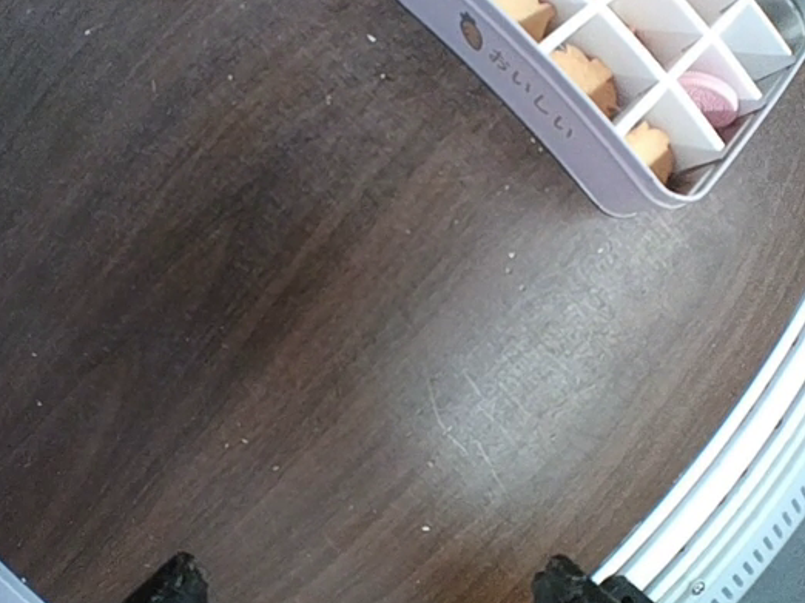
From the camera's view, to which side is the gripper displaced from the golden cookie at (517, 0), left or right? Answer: left
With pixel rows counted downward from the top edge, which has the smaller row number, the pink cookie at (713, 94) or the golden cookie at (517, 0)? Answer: the golden cookie
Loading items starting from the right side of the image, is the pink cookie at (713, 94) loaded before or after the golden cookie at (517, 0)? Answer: before
